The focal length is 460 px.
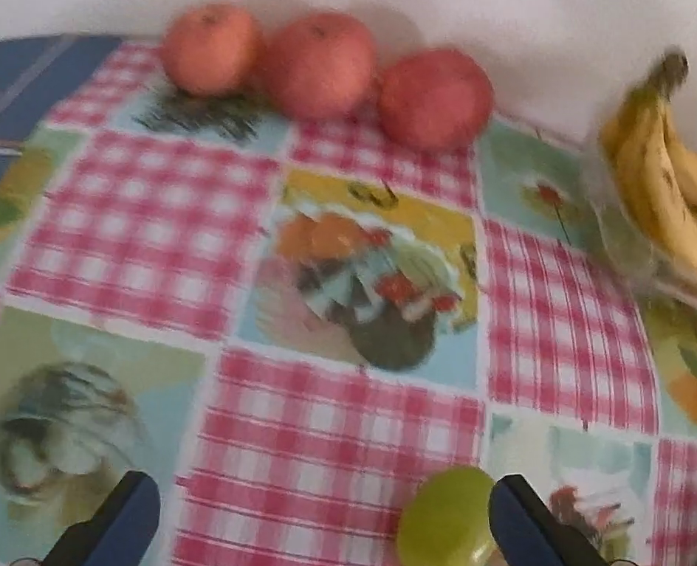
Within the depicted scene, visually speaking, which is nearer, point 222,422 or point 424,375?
point 222,422

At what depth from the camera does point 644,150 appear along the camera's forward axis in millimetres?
221

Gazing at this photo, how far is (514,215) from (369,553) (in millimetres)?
228

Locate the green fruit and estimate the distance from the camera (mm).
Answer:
(445, 527), 142 mm

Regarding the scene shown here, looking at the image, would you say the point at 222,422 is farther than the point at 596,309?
No

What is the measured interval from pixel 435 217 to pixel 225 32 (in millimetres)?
181

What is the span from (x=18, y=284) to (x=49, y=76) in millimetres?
215

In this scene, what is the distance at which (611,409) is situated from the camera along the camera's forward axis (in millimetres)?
219

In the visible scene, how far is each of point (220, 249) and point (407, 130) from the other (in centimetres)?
14.4

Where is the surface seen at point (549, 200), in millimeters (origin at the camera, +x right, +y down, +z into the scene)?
(149, -65, 311)

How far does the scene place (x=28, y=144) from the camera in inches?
9.37

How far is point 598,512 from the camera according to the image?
18.9cm

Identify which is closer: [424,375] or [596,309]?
[424,375]

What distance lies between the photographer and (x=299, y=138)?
0.934 ft

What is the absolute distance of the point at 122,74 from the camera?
0.976 feet

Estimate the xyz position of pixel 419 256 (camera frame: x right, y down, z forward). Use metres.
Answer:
(0.039, -0.015, 0.245)

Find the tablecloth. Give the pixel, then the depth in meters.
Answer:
[329, 420], 0.188 meters

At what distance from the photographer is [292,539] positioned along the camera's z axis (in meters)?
0.159

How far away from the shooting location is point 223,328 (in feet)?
0.653
